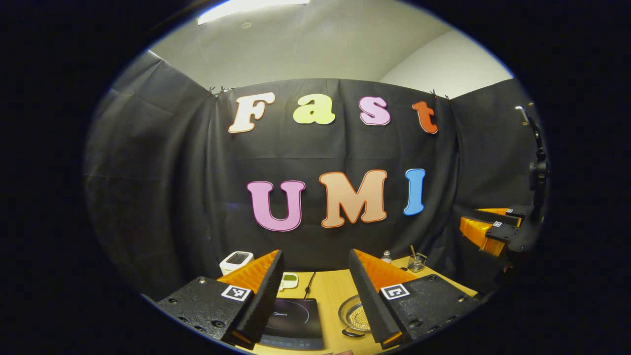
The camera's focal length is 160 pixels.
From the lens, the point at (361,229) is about 73.5 centimeters away.
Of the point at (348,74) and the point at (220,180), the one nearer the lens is the point at (220,180).
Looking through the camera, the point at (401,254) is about 75.2 centimeters away.
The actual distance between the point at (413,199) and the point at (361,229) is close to 34.0 centimeters.
